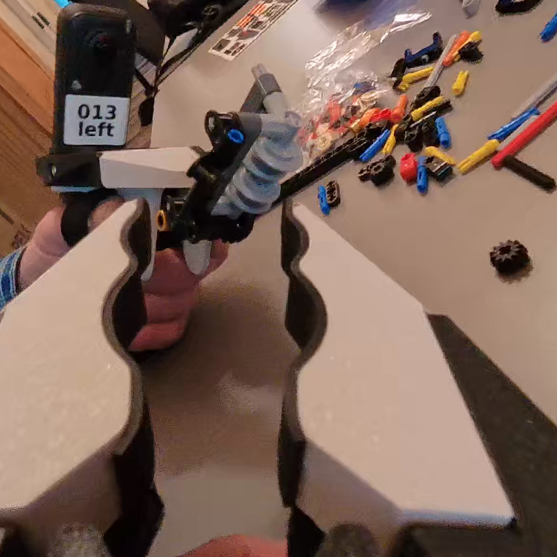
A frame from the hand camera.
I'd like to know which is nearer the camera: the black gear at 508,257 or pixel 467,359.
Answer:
Pixel 467,359
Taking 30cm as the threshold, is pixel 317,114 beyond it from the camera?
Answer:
Yes
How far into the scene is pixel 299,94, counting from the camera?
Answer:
45.8cm
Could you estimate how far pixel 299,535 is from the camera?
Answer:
19.3cm
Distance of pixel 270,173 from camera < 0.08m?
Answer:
No
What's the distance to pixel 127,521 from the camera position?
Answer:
23.7cm
